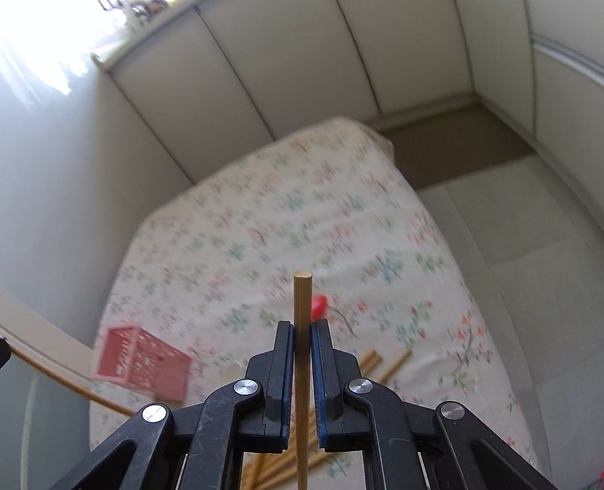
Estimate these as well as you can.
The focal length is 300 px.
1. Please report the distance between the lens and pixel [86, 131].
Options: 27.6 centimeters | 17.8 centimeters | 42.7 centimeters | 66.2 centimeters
66.2 centimeters
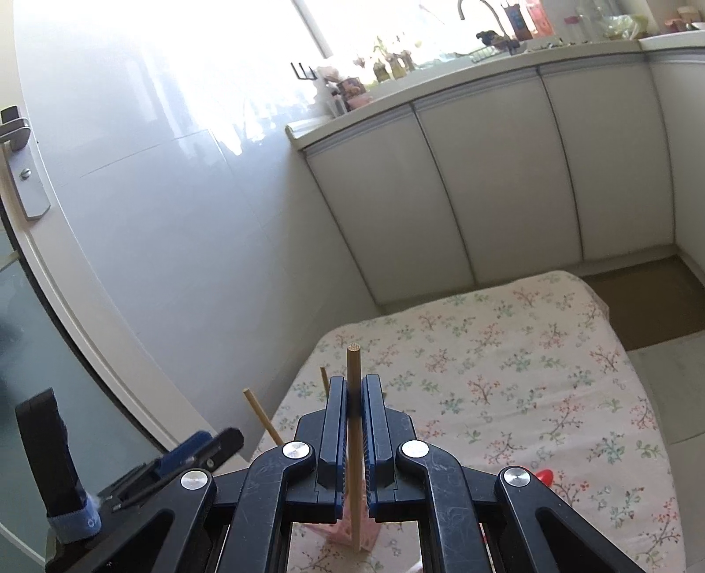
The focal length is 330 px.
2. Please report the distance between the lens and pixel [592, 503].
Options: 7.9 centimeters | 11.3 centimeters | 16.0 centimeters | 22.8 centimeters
22.8 centimeters
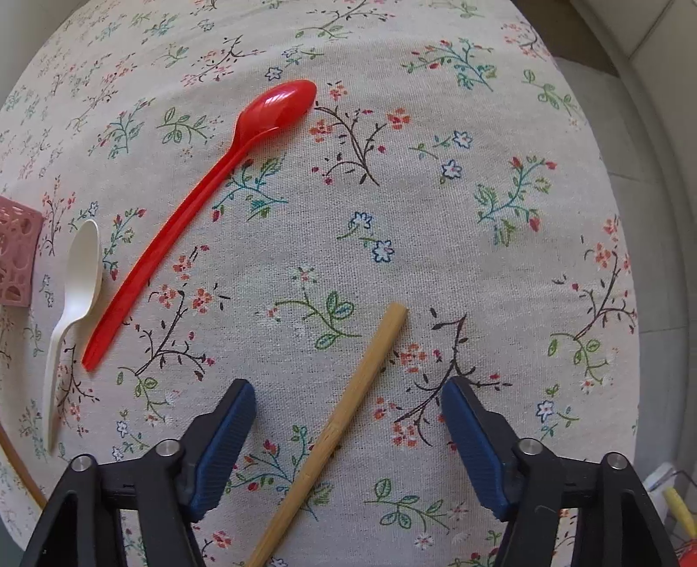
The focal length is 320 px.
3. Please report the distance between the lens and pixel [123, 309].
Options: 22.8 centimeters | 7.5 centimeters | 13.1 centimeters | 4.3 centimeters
13.1 centimeters
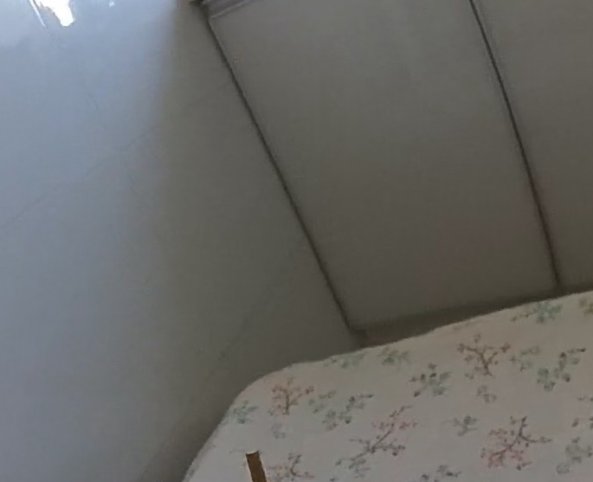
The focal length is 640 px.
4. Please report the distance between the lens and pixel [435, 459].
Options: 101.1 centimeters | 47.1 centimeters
47.1 centimeters
